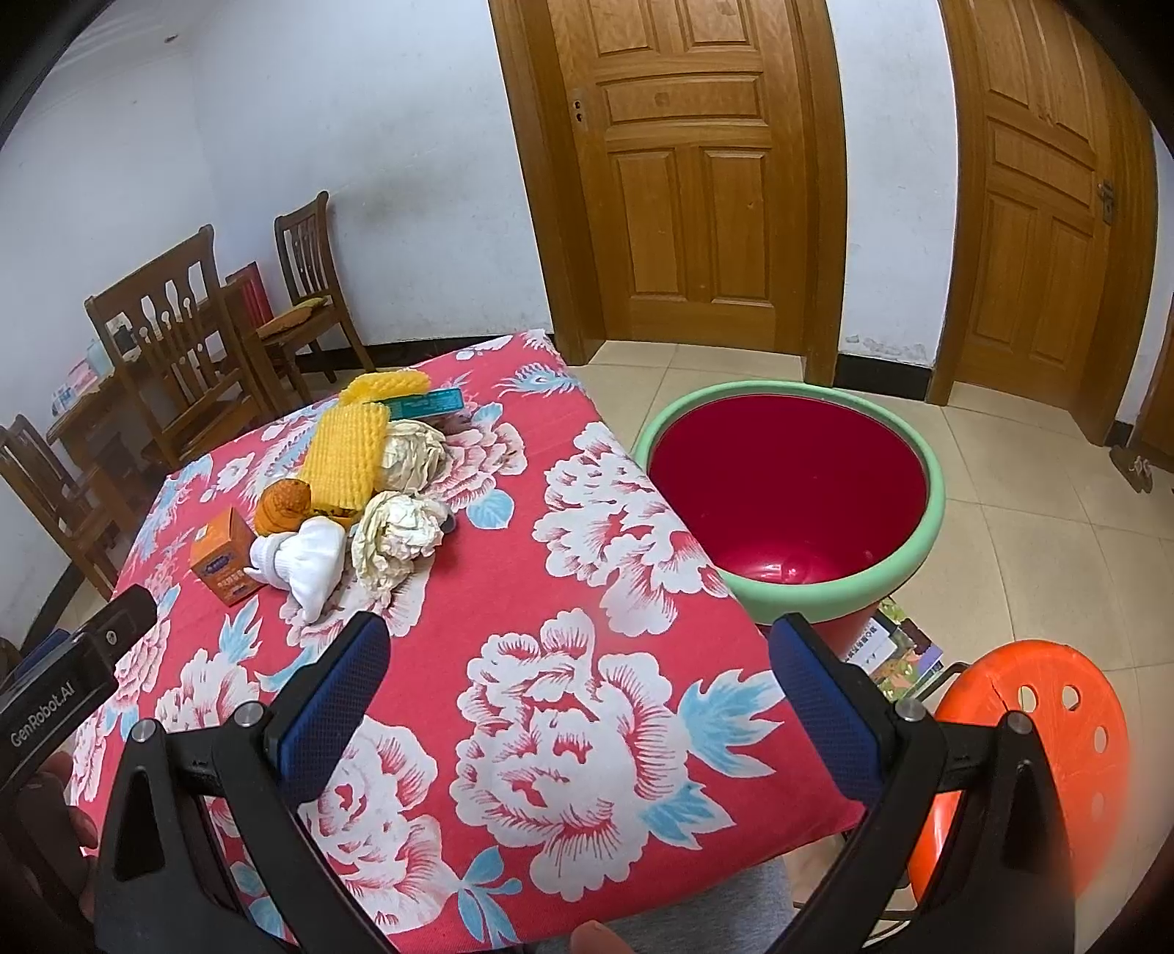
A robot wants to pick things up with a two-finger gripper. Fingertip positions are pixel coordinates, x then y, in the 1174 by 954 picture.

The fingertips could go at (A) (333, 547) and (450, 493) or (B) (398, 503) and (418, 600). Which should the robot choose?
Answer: B

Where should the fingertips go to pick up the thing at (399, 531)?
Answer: [[349, 593], [454, 503]]

